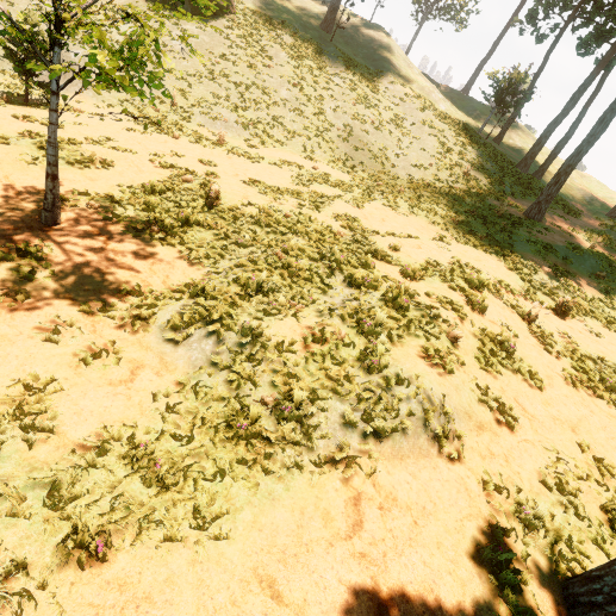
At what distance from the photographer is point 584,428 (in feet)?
29.0

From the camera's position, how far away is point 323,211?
15.4m

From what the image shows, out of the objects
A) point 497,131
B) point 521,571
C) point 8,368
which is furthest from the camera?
point 497,131

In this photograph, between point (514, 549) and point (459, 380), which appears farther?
point (459, 380)

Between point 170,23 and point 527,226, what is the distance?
88.6ft

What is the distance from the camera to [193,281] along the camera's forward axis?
9755 mm

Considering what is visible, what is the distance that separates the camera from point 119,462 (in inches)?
204

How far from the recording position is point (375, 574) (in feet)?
15.6

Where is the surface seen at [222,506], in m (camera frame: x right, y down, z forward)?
(-1.10, 2.57, 5.01)

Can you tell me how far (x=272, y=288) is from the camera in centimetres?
946

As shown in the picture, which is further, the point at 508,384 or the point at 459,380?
the point at 508,384

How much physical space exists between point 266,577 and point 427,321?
642cm

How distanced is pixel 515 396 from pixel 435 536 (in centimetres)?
467

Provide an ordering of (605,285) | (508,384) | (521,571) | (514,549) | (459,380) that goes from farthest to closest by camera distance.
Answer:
1. (605,285)
2. (508,384)
3. (459,380)
4. (514,549)
5. (521,571)

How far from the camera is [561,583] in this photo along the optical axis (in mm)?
5460

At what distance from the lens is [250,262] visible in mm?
10541

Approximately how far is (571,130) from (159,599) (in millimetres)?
39551

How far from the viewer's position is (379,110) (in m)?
28.2

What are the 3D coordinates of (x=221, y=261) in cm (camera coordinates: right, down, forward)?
(-250, -136, 1106)

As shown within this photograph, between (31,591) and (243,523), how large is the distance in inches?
84.6

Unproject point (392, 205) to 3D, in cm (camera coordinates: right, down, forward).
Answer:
(419, -507, 1860)

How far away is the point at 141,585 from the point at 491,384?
764 centimetres

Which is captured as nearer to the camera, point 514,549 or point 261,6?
point 514,549
